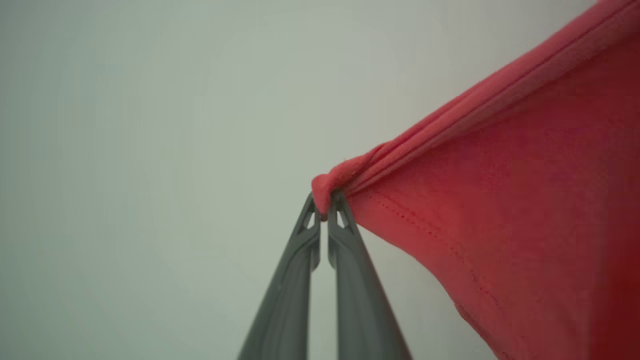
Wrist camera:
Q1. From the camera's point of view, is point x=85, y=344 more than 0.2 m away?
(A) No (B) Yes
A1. B

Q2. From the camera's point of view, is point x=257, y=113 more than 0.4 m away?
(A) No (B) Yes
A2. A

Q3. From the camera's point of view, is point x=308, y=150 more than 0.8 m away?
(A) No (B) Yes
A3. A

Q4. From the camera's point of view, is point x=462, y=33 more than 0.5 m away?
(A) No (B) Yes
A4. A

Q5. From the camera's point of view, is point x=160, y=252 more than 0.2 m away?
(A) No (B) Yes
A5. B

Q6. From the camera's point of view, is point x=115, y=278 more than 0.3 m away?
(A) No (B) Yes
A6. B

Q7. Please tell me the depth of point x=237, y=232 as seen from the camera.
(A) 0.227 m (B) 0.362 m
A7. B

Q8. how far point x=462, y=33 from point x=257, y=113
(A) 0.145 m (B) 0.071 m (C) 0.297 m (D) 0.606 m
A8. C

